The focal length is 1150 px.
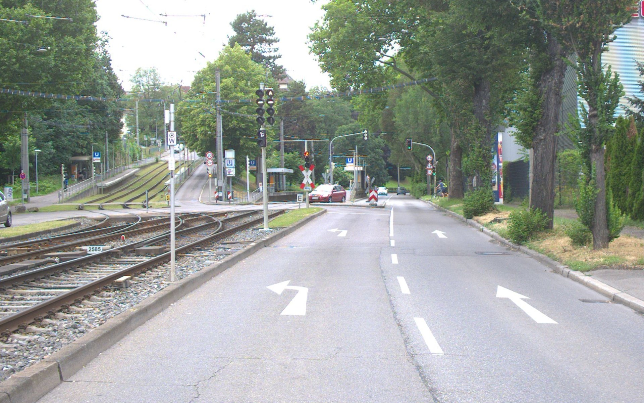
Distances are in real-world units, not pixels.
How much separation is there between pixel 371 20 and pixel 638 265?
4776 cm

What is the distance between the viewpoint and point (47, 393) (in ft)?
26.3

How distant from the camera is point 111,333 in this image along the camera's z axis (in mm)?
10651

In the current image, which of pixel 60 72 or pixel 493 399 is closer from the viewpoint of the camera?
pixel 493 399

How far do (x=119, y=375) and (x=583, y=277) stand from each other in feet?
40.4

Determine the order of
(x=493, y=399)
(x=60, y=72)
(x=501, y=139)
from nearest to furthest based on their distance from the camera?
(x=493, y=399), (x=501, y=139), (x=60, y=72)

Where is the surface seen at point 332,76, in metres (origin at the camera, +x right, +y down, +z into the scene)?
(0.75, -7.18, 68.81)

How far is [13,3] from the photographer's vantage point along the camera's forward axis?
75341 millimetres

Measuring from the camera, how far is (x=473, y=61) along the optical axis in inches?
1782

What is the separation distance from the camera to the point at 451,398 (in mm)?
8567

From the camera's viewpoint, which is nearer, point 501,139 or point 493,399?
point 493,399

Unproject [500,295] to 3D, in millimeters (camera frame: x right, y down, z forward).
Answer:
(2714, 1461, 17242)

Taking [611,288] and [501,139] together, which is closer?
[611,288]

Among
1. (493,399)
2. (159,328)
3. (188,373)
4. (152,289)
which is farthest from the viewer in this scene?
(152,289)

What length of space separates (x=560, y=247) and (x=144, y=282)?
10.9 meters

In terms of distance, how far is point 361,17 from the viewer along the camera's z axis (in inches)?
2585

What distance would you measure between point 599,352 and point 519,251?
16955 millimetres

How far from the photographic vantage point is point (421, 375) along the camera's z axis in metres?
9.52

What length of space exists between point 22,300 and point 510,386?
8.99 metres

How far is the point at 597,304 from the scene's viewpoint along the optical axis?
1640cm

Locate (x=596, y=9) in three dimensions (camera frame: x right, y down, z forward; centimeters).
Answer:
(499, -336, 2069)

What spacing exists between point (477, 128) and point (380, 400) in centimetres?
4685

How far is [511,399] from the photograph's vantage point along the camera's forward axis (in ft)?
28.2
